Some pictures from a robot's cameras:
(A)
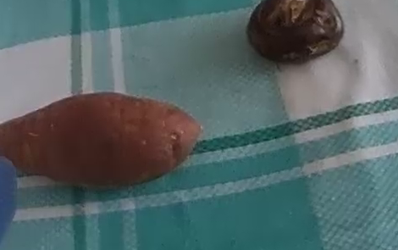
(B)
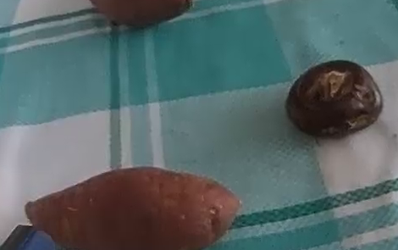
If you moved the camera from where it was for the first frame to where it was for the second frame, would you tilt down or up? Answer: up
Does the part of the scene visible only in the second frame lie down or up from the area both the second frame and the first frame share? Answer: up
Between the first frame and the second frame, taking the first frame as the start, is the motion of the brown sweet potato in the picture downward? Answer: yes
